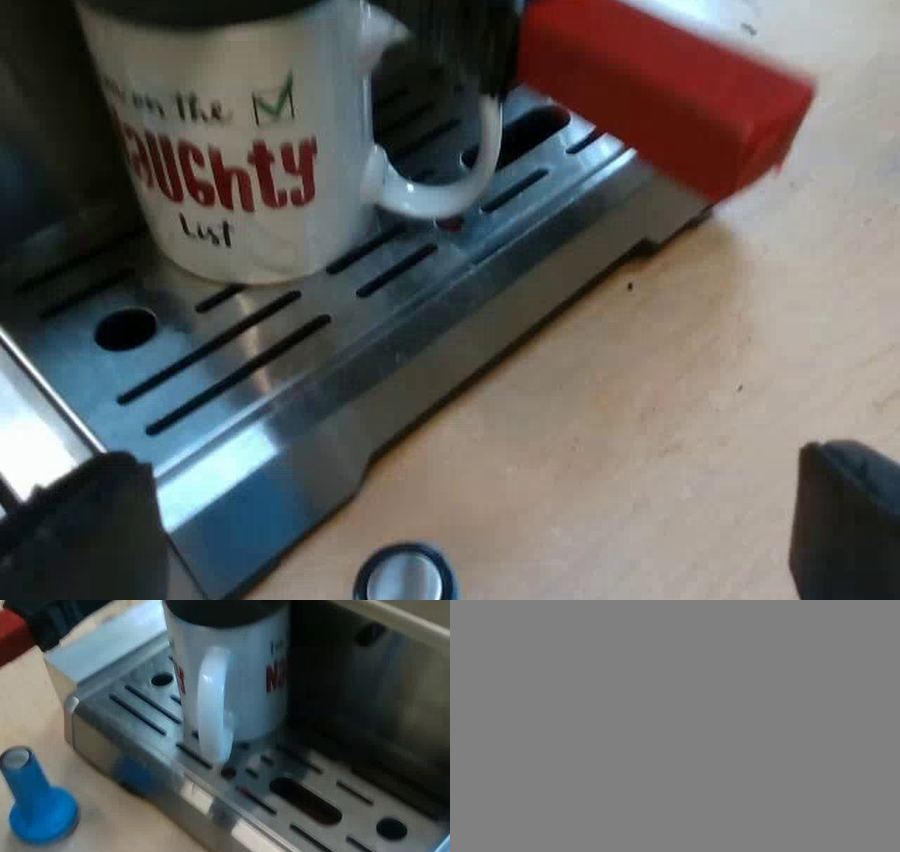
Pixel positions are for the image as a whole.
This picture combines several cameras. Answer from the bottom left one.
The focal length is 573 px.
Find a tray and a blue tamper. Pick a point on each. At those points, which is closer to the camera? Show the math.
Tray: at (241, 827), depth ≈ 36.9 cm
Blue tamper: at (36, 799), depth ≈ 41.5 cm
Comparison: 36.9 < 41.5
Answer: tray
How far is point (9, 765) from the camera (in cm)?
39.3
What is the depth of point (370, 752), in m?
0.401
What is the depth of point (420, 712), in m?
0.367
